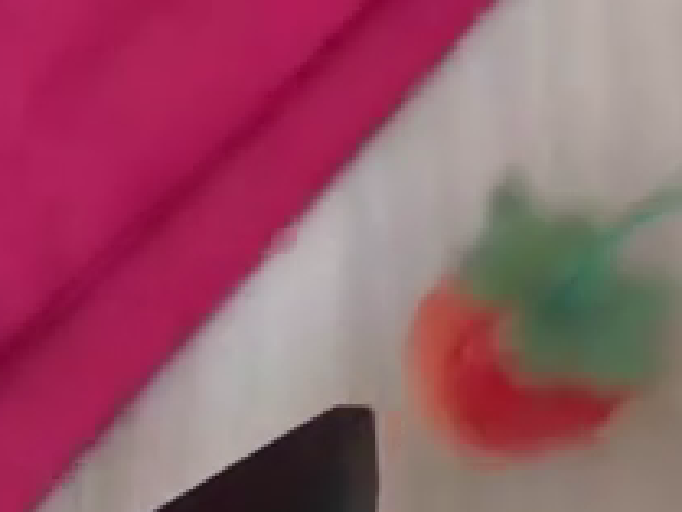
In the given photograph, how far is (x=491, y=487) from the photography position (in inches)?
5.21

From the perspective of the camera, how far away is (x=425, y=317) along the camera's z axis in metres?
0.13

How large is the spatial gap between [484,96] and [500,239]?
0.02 m

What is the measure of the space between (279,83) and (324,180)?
0.043ft

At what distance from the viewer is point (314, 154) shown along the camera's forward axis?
136 mm

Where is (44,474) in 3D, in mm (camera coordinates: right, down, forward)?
(-36, 28, 144)

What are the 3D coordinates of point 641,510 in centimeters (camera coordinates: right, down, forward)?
(3.7, 3.2, 12.8)

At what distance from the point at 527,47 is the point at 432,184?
0.02 m

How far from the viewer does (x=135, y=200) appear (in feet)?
0.46

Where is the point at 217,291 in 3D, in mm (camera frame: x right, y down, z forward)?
(-15, 5, 139)

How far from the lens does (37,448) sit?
144 mm

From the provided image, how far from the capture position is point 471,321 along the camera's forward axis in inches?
5.22

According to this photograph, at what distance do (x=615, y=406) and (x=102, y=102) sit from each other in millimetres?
75

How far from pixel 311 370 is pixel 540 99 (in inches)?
1.77

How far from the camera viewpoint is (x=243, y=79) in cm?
13.7

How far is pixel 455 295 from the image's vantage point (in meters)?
0.13

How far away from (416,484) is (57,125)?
6.4 cm

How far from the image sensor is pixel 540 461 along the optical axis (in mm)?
131
